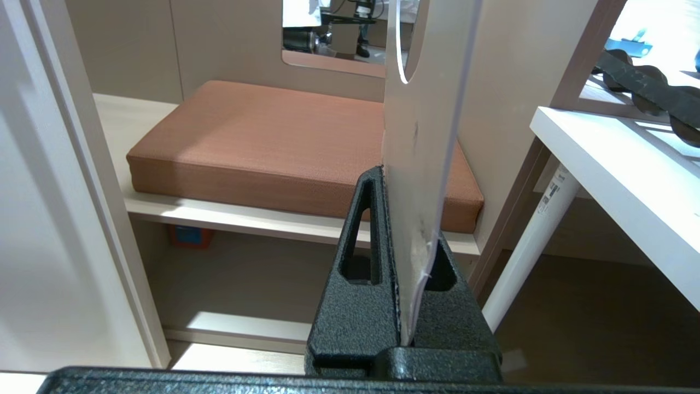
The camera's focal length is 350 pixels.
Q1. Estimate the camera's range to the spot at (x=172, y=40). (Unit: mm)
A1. 951

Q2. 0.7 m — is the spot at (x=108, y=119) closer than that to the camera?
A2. no

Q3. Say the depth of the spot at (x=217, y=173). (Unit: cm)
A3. 66

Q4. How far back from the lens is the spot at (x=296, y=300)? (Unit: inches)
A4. 38

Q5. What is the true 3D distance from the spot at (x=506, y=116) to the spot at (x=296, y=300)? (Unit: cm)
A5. 69

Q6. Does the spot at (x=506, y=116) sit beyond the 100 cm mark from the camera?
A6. no

